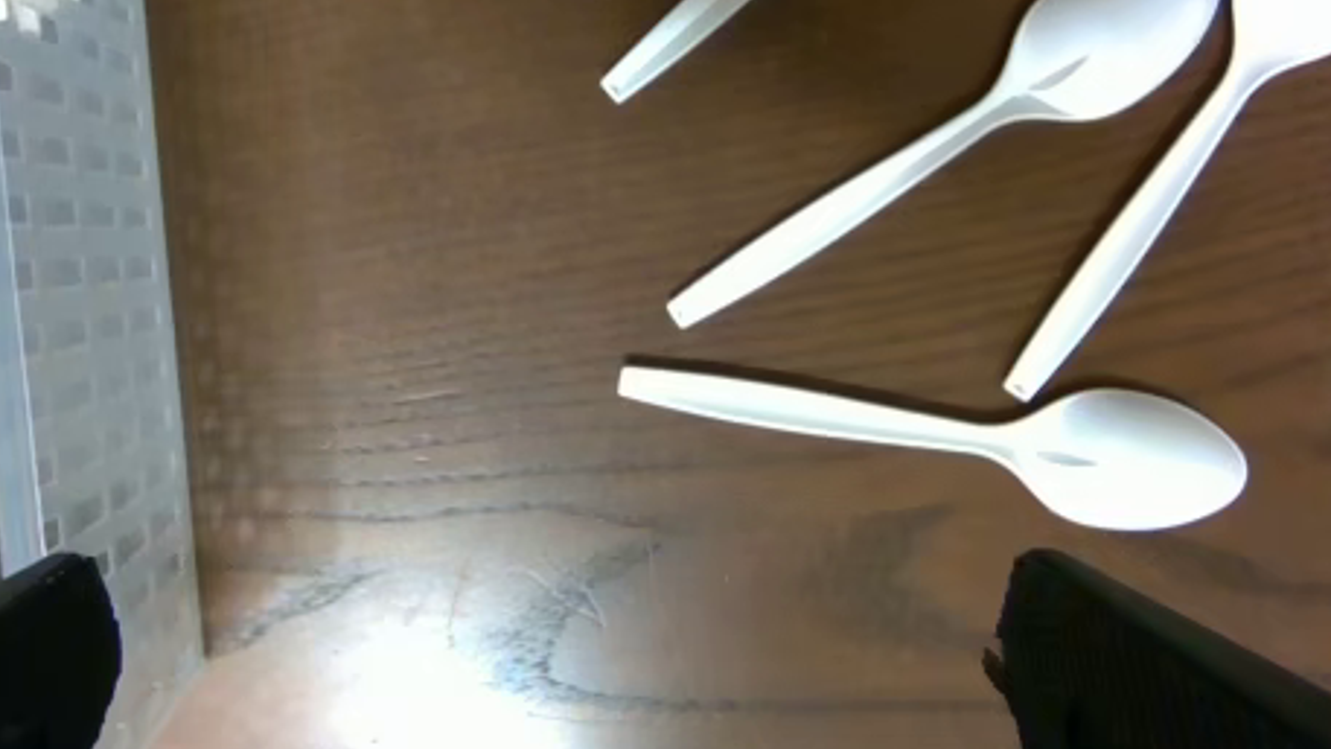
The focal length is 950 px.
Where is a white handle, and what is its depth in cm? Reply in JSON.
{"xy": [796, 240], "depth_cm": 25.3}
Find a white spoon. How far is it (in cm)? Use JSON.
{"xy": [1134, 467], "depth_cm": 24.8}
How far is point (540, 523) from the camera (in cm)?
26.4
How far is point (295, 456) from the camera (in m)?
0.267
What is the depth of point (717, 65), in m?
0.254
